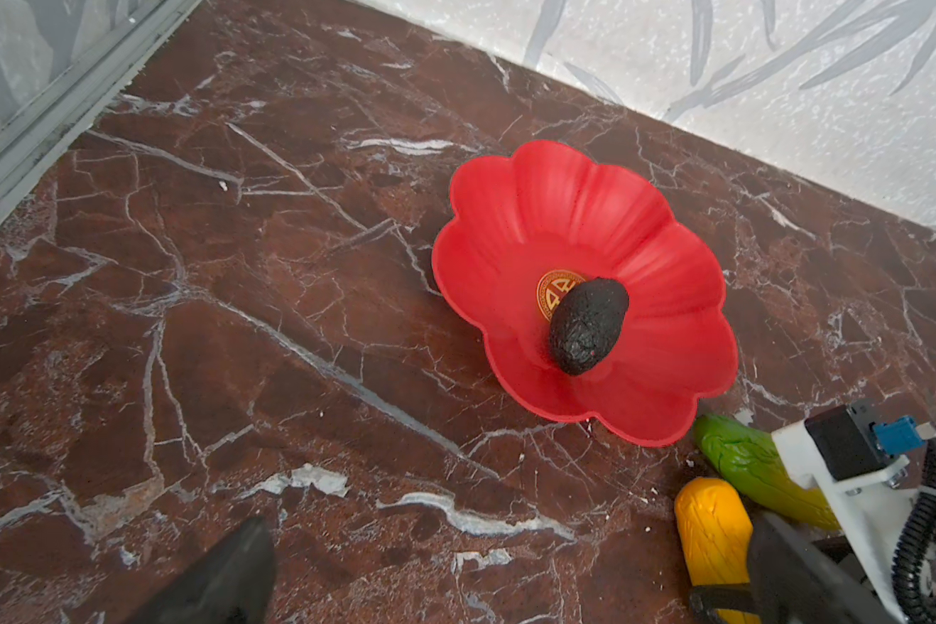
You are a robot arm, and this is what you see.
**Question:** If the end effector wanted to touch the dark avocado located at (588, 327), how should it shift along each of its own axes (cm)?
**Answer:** 5.9 centimetres right, then 9.8 centimetres down, then 22.5 centimetres forward

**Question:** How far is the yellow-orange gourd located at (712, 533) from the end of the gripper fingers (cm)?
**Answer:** about 27.0 centimetres

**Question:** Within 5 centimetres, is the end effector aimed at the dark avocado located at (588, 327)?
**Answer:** no

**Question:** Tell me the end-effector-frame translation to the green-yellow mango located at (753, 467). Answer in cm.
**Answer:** 17.3 centimetres right, then 17.6 centimetres down, then 17.8 centimetres forward

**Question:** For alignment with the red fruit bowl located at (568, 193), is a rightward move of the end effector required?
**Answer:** yes

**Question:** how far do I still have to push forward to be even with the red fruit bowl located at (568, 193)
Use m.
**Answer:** about 0.364 metres

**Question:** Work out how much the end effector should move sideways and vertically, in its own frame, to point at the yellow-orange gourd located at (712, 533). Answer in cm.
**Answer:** 13.2 centimetres right, then 19.0 centimetres down

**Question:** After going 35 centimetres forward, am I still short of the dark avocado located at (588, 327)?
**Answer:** no

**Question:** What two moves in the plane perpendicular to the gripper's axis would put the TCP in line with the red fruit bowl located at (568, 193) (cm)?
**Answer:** 5.9 centimetres right, then 5.1 centimetres down

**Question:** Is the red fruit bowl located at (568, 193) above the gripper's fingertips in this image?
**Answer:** yes

